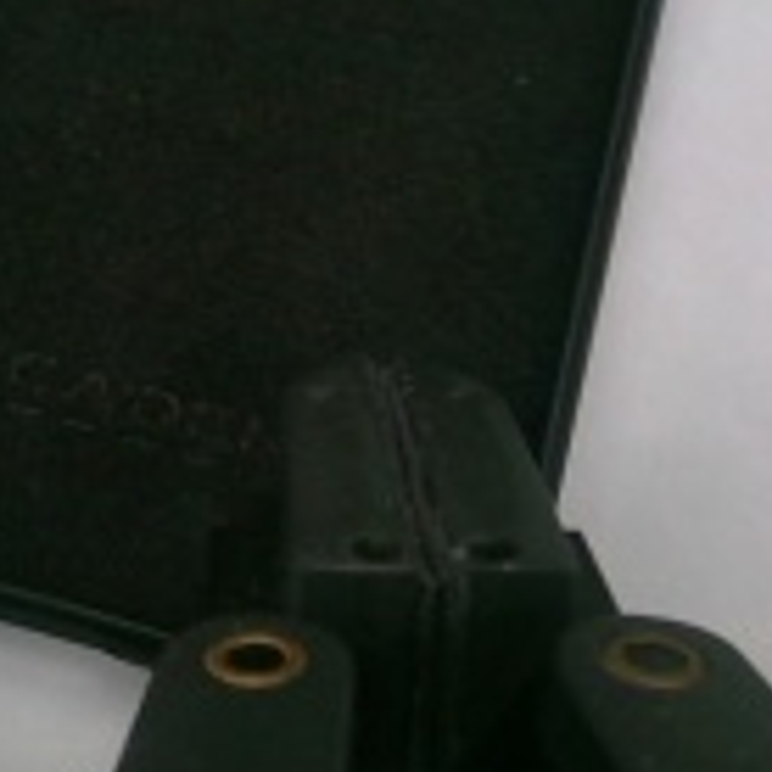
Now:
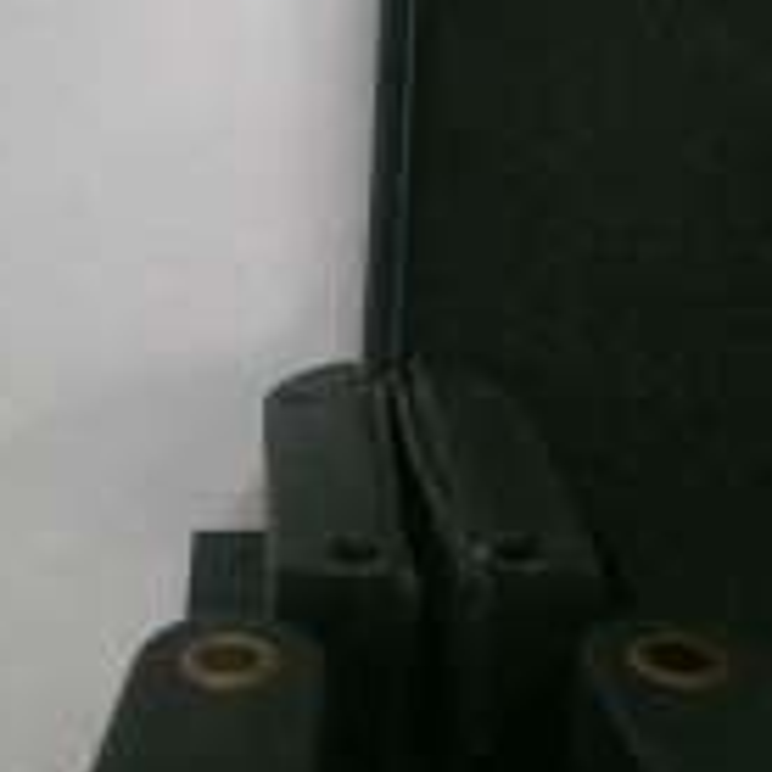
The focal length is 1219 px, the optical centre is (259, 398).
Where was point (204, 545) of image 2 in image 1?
on the gripper
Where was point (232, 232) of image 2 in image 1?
out of view
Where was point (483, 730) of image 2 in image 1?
on the gripper
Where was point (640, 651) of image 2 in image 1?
on the gripper
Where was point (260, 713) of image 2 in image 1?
on the gripper
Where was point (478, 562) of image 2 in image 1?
on the gripper
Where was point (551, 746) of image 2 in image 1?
on the gripper
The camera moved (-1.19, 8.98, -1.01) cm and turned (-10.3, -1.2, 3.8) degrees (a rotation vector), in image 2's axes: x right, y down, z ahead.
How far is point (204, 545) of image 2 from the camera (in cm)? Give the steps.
Match in image 1: it moves with the camera, so can't triangulate
Depth by eye ~ 8.6 cm
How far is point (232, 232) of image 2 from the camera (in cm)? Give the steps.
Match in image 1: out of view, so can't triangulate
Depth by eye ~ 11.6 cm
